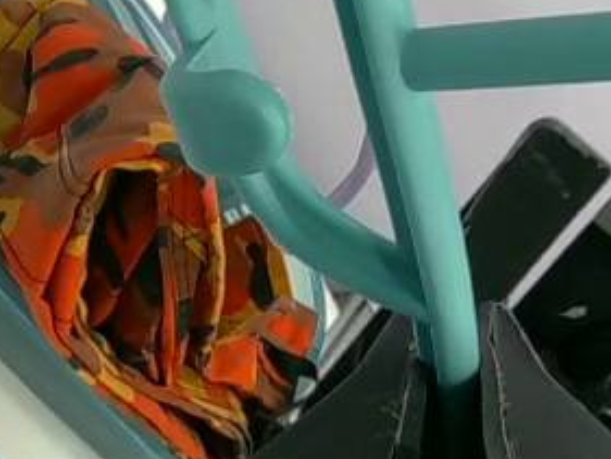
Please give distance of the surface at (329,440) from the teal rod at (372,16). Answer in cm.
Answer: 4.3 cm
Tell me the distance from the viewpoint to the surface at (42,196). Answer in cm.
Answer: 45.5 cm
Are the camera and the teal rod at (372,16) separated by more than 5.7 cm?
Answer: Yep
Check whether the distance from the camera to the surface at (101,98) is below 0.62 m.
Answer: Yep
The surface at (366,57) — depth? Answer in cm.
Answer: 9.0 cm
